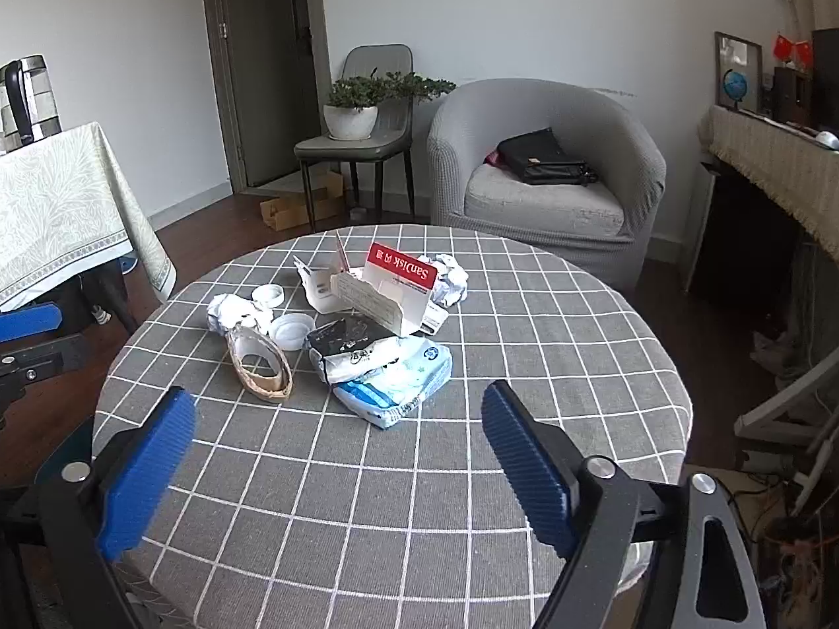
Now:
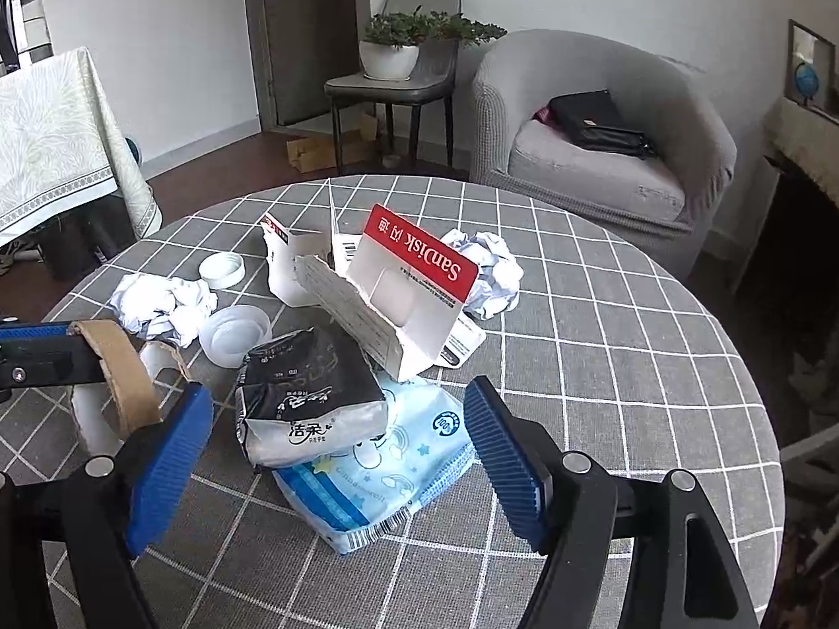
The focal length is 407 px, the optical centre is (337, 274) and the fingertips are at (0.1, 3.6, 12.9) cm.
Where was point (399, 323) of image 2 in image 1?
[398, 303]
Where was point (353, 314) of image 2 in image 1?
[371, 302]
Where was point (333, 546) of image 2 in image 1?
[379, 424]
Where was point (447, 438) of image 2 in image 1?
[432, 361]
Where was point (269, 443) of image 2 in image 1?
[340, 366]
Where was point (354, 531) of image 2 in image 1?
[391, 409]
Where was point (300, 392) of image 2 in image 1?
[350, 341]
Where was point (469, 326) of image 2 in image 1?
[436, 309]
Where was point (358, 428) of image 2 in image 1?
[385, 354]
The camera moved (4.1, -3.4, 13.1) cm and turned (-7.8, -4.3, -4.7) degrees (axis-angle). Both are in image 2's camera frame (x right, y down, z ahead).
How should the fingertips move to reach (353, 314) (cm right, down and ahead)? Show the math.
Same point in image 1: (371, 302)
Lens distortion: small
Corrected for the turn = (371, 302) rotated by (7.8, 4.3, 4.7) degrees = (402, 251)
Parallax in y = 251 - 314 = -63 px
Pixels from centre = 251 - 274 = -23 px
Depth = (focal length × move down - pixels from centre × move ahead) / parallax = (407 × (-3.4) - (-23) × 13.1) / (-63) = (-1383.8 - (-301.3)) / (-63) = -1082.5 / (-63) = 17.2 cm
Right of the camera = (x - centre x) × depth / focal length = (353 - 337) × 17.2 / 407 = 0.7 cm
Down from the camera = (y - centre y) × depth / focal length = (314 - 274) × 17.2 / 407 = 1.7 cm
From the fingertips = (right, down, depth) - fingertips = (0.7, 1.7, 17.2) - (0.1, 3.6, 12.9) = (0.6, -1.9, 4.3) cm
Would closing now pinch that exact spot? no
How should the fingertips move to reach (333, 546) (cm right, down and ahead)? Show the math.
Same point in image 1: (379, 424)
Lens distortion: too large to triangulate
Depth ≈ 12.2 cm
Right of the camera ≈ -0.2 cm
Down from the camera ≈ 9.8 cm
From the fingertips = (right, down, depth) - fingertips = (-0.2, 9.8, 12.2) - (0.1, 3.6, 12.9) = (-0.3, 6.2, -0.7) cm
Would closing now pinch that exact spot? no
